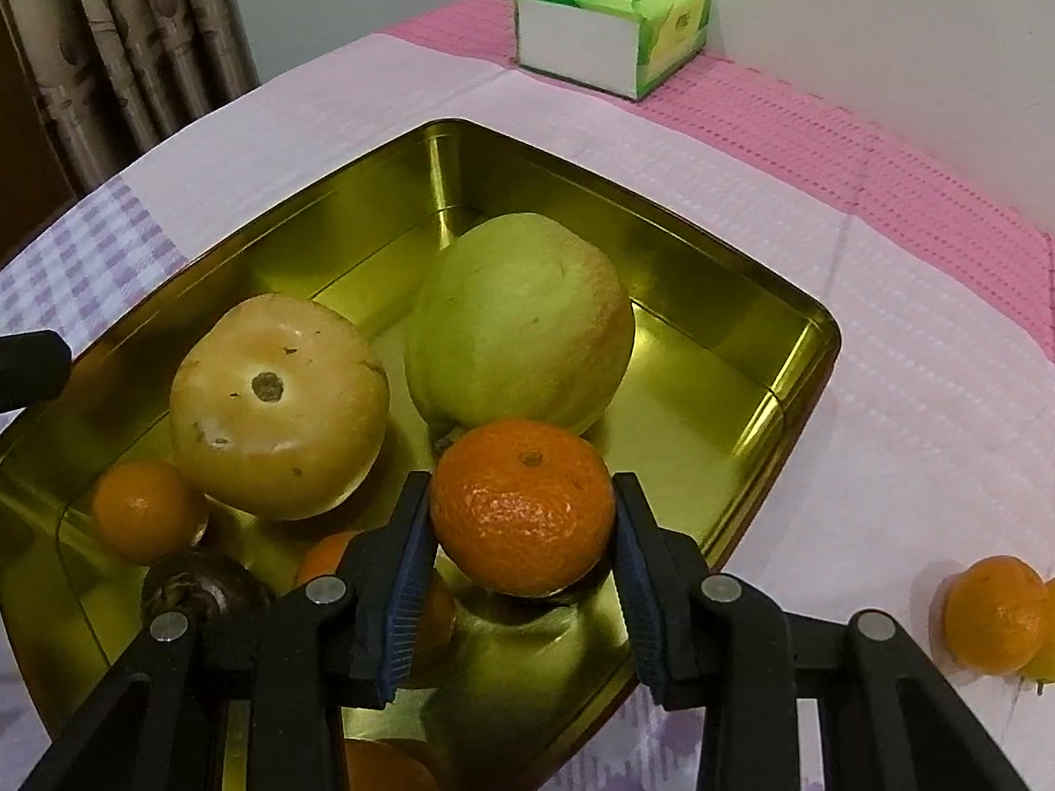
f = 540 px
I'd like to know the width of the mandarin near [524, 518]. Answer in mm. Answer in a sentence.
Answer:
Measured across, the mandarin near [524, 518] comes to 36 millimetres.
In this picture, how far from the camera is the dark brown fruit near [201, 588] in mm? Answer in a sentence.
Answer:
The distance between the lens and the dark brown fruit near [201, 588] is 116 millimetres.
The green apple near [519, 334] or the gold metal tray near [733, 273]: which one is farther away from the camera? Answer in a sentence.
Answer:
Of the green apple near [519, 334] and the gold metal tray near [733, 273], the one farther from the camera is the gold metal tray.
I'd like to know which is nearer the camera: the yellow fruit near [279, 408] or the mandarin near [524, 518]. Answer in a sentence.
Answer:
Checking the yellow fruit near [279, 408] against the mandarin near [524, 518], the one with less depth is the mandarin.
